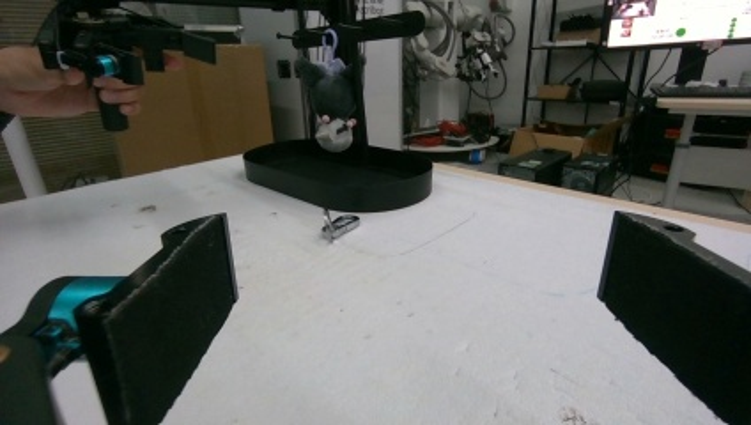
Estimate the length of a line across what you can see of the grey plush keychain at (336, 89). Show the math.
Physical size ≈ 5.9 cm
Edge pixels: (309, 97), (352, 85)
Size in pixels = sqrt((352 - 309)^2 + (97 - 85)^2) = 45 px
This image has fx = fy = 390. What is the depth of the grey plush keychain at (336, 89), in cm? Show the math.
Depth = focal length * physical size / size in pixels = 390 * 5.9 / 45 = 51.1 cm
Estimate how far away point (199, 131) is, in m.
1.872
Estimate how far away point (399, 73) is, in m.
2.522
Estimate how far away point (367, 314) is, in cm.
24.4
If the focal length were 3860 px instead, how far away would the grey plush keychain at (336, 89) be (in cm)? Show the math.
Depth = focal length * physical size / size in pixels = 3860 * 5.9 / 45 = 506.1 cm
